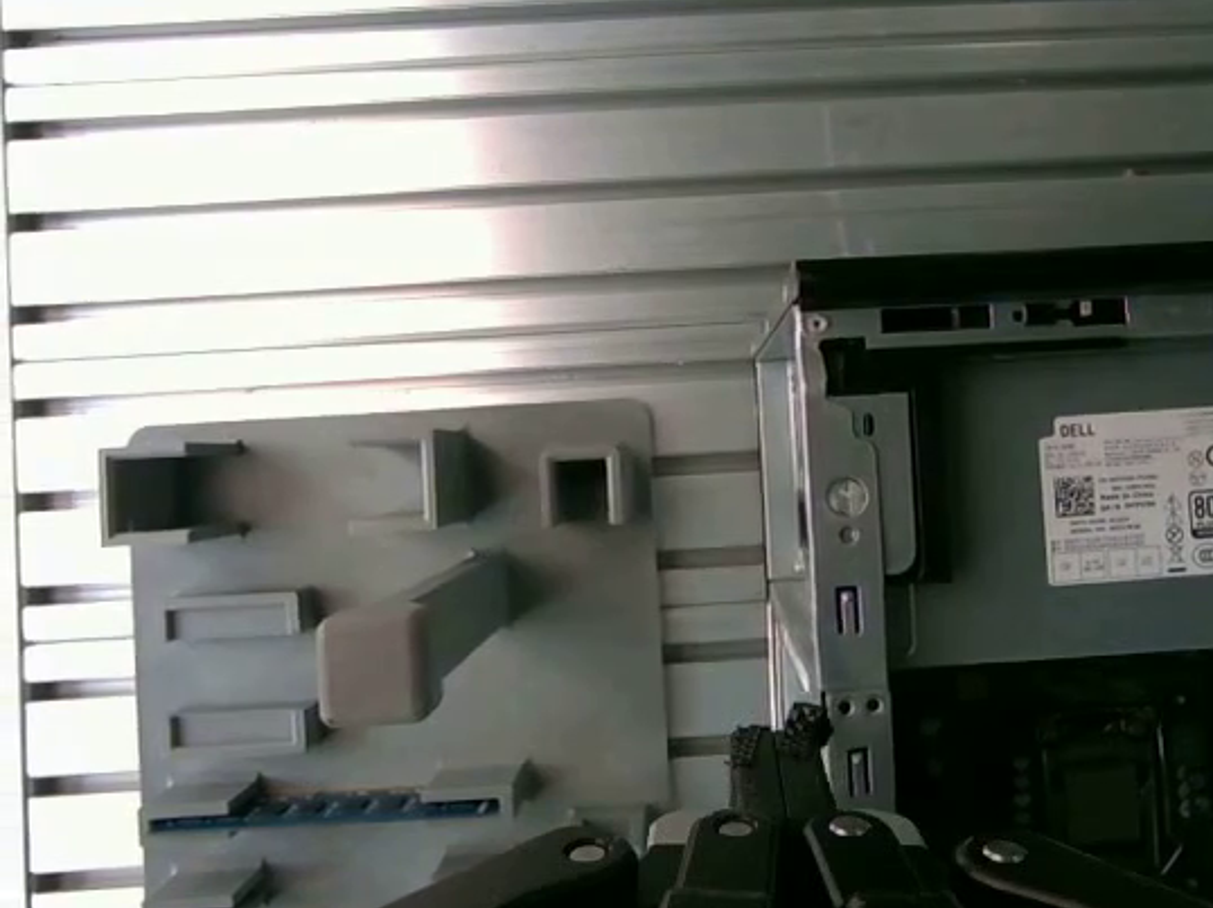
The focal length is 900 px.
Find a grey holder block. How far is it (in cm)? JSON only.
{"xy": [388, 652], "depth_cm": 23.3}
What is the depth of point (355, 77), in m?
0.384
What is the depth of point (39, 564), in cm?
37.5
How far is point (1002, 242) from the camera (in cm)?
38.6
